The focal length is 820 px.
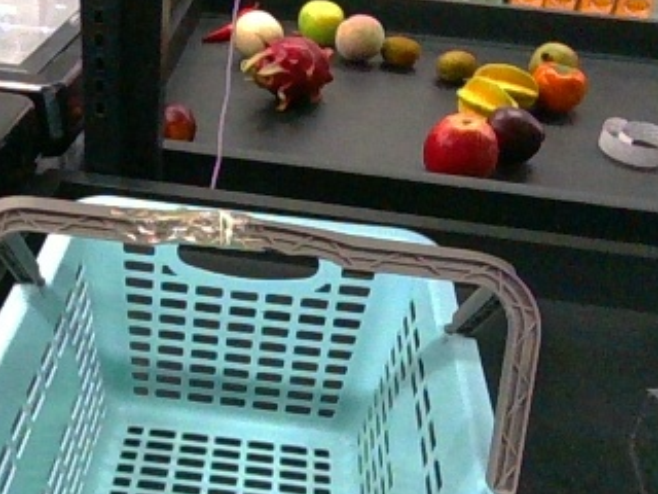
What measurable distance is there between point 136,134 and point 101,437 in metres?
0.388

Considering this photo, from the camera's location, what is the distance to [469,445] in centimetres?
45.6

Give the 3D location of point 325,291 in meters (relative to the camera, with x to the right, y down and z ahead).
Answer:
(-0.004, 0.035, 0.654)

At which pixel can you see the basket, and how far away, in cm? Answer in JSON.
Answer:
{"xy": [412, 449], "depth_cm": 54.8}

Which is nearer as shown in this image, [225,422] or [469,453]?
[469,453]

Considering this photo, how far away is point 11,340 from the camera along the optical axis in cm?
45.4

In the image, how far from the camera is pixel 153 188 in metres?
0.887

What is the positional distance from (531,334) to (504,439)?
0.177 feet

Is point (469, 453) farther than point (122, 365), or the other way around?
point (122, 365)

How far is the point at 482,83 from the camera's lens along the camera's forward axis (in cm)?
132.3

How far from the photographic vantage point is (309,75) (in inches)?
49.75

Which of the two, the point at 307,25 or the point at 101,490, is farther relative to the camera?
the point at 307,25

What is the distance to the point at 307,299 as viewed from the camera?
656mm

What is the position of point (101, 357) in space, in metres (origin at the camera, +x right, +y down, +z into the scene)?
(-0.189, 0.092, 0.663)

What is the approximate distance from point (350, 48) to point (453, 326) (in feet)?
3.410

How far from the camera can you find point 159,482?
0.641m

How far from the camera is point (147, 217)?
38.7cm

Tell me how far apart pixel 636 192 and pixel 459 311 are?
79.1 cm
